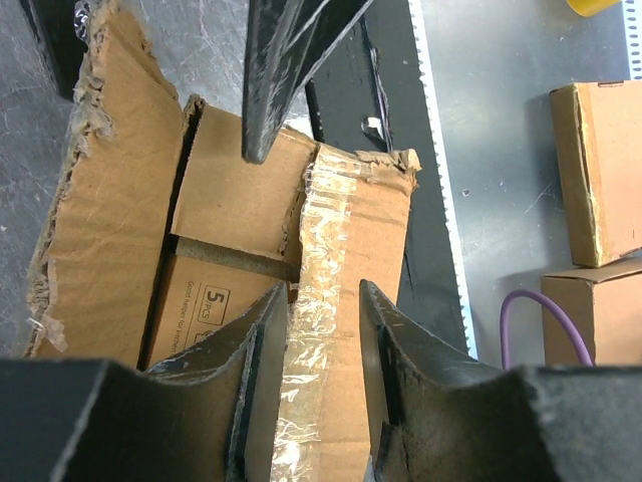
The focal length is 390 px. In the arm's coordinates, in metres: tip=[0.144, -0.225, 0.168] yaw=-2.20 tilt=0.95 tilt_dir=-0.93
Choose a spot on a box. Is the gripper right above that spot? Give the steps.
Box: at (596, 115)
Going straight down, the gripper lands at: (300, 285)
Error right in the image ~ 0.383 m
Error up in the image ~ 0.162 m
Image right, in the arm's axes = (cos(yaw), sin(yaw)) = (cos(-2.20), sin(-2.20)) = (-0.589, -0.808)
Image up, in the arm's axes = (-sin(yaw), cos(yaw)) = (0.808, -0.589)
Move = error right * image right + error up * image up = 0.383 * (-0.589, -0.808) + 0.162 * (0.808, -0.589) = (-0.095, -0.405) m
Target = tip + move = (0.144, -0.225) + (-0.095, -0.405) = (0.049, -0.630) m
Length of the move = sqrt((-0.095)**2 + (-0.405)**2) = 0.416 m
Lined up (within 0.02 m)? 0.416 >= 0.02, so no
